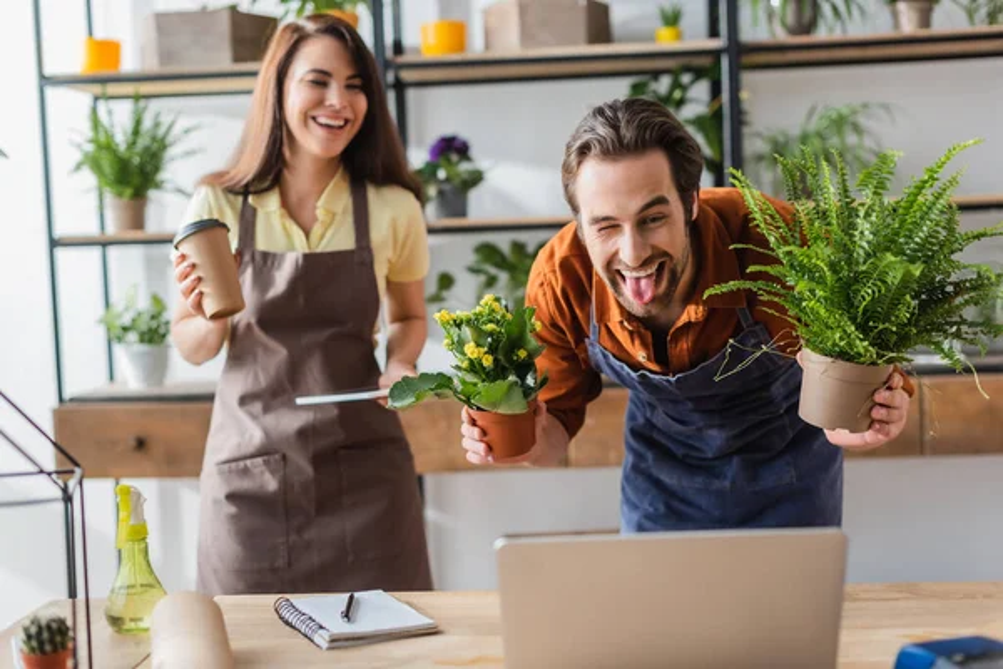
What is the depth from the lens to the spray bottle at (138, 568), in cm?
151.8
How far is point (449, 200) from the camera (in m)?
3.393
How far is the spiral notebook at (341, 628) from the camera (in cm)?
152.9
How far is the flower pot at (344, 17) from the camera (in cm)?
330.2
